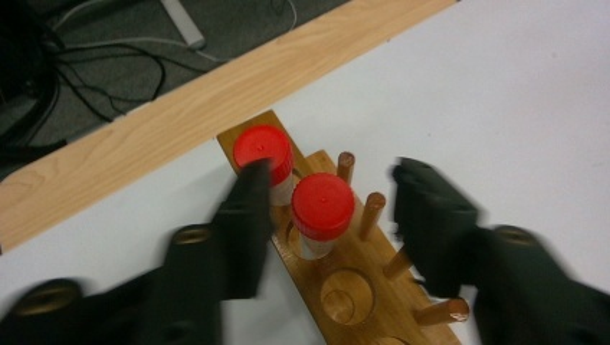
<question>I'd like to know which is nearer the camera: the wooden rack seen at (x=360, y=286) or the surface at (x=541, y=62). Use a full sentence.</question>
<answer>When the wooden rack seen at (x=360, y=286) and the surface at (x=541, y=62) are compared by distance to the camera, the closer is the wooden rack seen at (x=360, y=286).</answer>
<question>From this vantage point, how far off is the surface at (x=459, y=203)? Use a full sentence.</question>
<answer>The range from the camera to the surface at (x=459, y=203) is 7.5 centimetres.</answer>
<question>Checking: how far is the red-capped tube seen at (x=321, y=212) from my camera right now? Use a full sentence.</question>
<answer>The depth of the red-capped tube seen at (x=321, y=212) is 9.7 centimetres.</answer>
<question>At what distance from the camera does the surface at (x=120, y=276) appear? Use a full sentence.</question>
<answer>The estimated depth of the surface at (x=120, y=276) from the camera is 22.6 centimetres.</answer>
